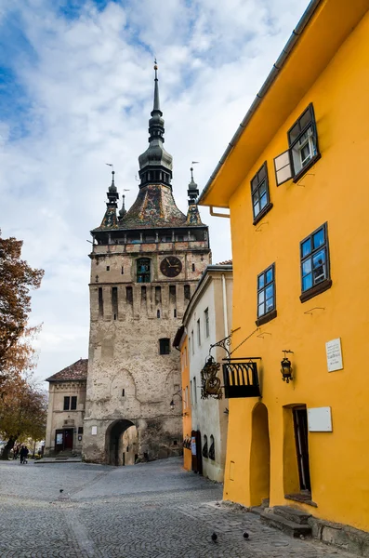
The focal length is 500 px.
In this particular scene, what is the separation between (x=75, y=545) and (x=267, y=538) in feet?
9.55

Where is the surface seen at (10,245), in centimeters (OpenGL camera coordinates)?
(-878, 171, -2505)

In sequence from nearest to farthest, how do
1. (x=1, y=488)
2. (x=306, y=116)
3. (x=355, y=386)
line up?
(x=355, y=386), (x=306, y=116), (x=1, y=488)

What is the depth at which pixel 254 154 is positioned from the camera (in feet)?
34.5

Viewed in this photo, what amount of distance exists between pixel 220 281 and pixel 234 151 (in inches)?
324

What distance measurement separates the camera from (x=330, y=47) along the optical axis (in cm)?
735

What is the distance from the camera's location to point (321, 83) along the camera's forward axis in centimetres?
786

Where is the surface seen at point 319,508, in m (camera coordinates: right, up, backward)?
(1.90, -3.23, -6.99)

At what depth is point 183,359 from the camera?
30.9 m

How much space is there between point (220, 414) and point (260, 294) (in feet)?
29.8

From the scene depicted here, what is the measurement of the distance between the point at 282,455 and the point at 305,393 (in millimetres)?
1369

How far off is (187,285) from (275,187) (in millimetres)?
34475

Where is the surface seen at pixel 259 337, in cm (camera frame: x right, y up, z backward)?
(149, -115, -982)

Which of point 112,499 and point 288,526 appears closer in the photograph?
point 288,526

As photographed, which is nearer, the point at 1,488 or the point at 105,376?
the point at 1,488

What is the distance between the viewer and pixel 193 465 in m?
23.7

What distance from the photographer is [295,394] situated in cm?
808

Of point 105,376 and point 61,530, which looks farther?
point 105,376

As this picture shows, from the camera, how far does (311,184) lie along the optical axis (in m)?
7.96

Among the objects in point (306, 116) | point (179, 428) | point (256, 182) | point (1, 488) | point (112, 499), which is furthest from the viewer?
point (179, 428)

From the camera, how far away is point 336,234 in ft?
23.1

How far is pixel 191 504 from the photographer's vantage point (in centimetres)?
1199

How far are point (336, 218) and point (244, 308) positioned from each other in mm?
4163
